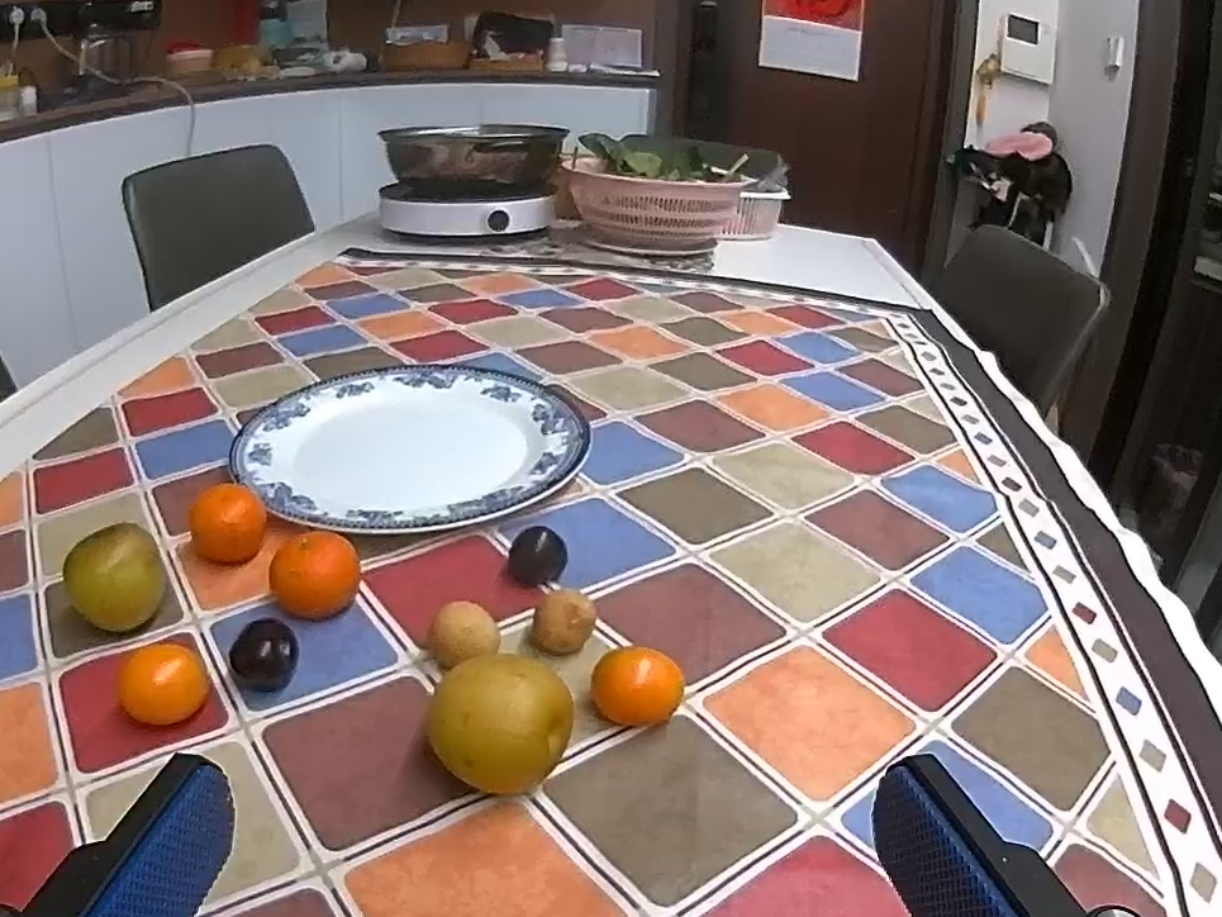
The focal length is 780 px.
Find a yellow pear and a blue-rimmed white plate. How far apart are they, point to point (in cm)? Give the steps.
Yellow pear: at (502, 723), depth ≈ 23.8 cm
Blue-rimmed white plate: at (562, 430), depth ≈ 47.6 cm
Gap in the image plane ≈ 12.3 cm
Depth gap = 47.6 − 23.8 = 23.8 cm
Distance = √(gap in the image plane² + depth gap²) = √(12.3² + 23.8²) = 26.8 cm
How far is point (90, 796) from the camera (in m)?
0.241
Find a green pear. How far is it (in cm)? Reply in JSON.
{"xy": [113, 578], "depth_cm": 29.8}
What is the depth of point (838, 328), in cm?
74.0
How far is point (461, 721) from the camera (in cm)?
24.2
